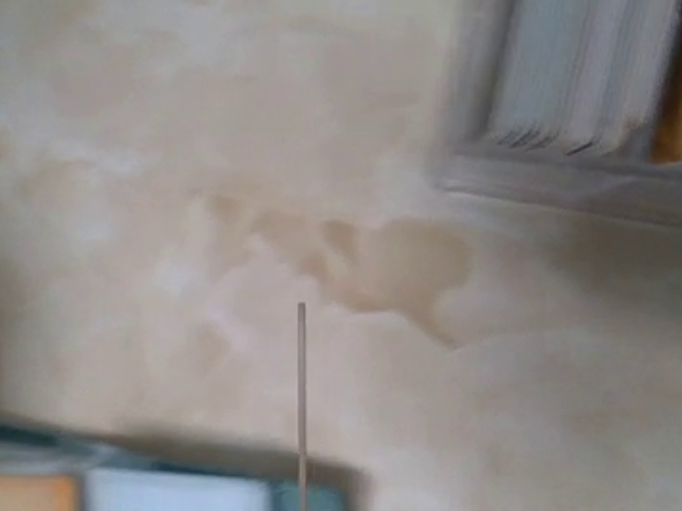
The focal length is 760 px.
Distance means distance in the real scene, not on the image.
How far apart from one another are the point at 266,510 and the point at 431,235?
3.16 inches

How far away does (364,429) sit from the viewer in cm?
19.0

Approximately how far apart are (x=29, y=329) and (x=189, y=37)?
0.10 metres

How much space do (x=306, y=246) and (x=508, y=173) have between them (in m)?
0.05

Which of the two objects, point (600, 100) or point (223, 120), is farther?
point (223, 120)

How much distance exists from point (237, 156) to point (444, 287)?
0.226 feet

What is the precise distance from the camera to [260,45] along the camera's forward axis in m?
0.21

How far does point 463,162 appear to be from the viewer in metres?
0.18

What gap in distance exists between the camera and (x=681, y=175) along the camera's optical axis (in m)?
0.17

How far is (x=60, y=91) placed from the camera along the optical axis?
238 mm

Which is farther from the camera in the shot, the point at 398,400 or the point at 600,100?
the point at 398,400

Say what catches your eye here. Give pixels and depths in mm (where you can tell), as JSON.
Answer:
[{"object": "pale grey slotted rack", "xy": [531, 52], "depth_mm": 121}, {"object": "thin credit card", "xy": [300, 437]}]

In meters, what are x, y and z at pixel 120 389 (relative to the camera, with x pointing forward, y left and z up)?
(0.222, 0.067, -0.040)

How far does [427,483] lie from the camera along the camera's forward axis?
0.18 metres

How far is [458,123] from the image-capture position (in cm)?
18.5

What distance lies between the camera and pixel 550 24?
0.12 meters

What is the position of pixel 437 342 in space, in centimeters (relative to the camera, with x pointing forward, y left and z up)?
(18.4, -2.3, -2.1)

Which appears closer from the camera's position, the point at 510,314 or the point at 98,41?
the point at 510,314
